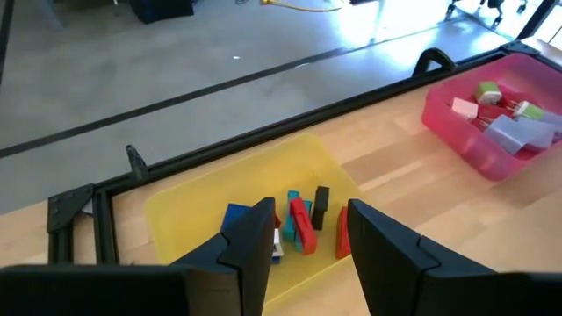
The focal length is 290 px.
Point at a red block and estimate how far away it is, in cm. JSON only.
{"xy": [305, 231], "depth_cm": 34.8}
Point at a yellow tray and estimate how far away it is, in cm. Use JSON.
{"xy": [293, 166], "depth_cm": 47.4}
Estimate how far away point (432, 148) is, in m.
0.499
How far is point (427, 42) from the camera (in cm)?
227.8
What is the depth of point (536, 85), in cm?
55.9
